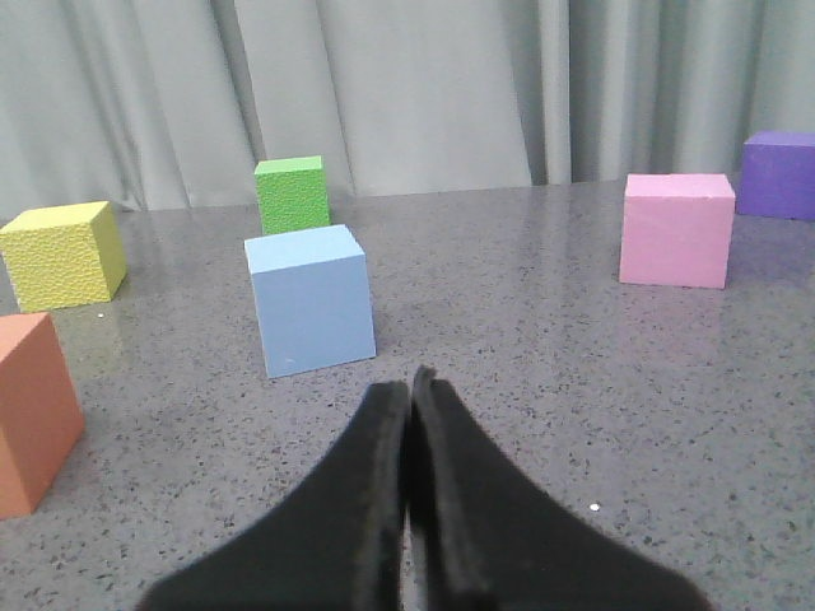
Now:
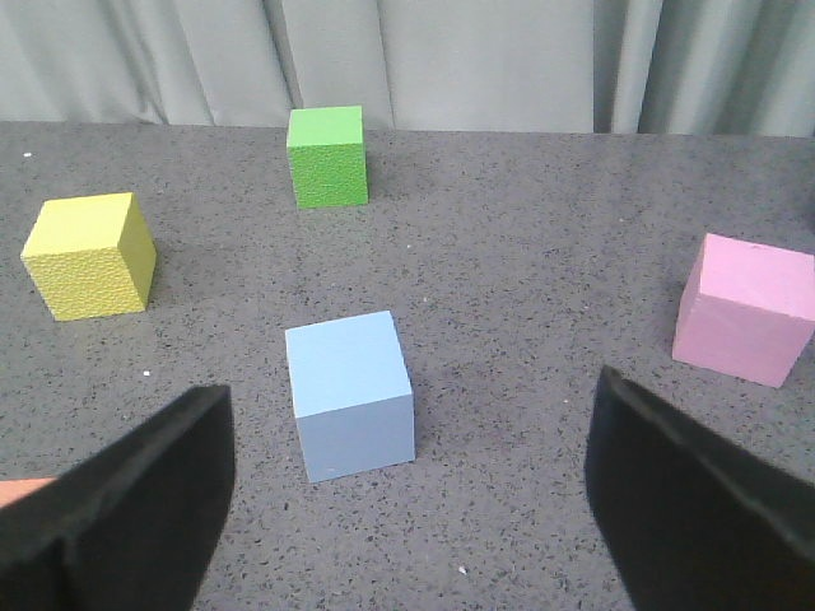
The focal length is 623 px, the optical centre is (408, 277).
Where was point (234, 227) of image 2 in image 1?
[204, 253]
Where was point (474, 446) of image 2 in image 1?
[435, 344]
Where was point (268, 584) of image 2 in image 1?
[220, 444]
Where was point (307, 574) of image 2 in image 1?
[263, 433]
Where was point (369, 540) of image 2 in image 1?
[329, 406]
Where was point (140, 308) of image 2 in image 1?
[106, 298]
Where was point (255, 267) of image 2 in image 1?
[221, 271]
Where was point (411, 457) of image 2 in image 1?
[372, 353]
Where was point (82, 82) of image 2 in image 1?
[71, 175]
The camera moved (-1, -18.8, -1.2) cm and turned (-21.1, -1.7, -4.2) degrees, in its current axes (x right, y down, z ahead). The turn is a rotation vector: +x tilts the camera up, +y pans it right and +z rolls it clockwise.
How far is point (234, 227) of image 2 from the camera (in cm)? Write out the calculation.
Match in image 1: (204, 253)
Lens distortion: small
Corrected for the turn = (204, 253) rotated by (21.1, 1.7, 4.2) degrees = (218, -6)
Parallax in y = -6 - 227 = -233 px
Pixels from centre = -6 - 277 = -283 px
Depth = (focal length * move down - pixels from centre * move ahead) / parallax = (623 * (-18.8) - (-283) * (-1.2)) / (-233) = (-11712.4 - 339.6) / (-233) = -12052 / (-233) = 51.7 cm
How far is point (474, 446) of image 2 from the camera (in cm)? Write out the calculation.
Match in image 1: (435, 344)
Lens distortion: small
Corrected for the turn = (435, 344) rotated by (21.1, 1.7, 4.2) degrees = (458, 113)
Parallax in y = 113 - 446 = -333 px
Pixels from centre = 113 - 277 = -164 px
Depth = (focal length * move down - pixels from centre * move ahead) / parallax = (623 * (-18.8) - (-164) * (-1.2)) / (-333) = (-11712.4 - 196.8) / (-333) = -11909.2 / (-333) = 35.8 cm
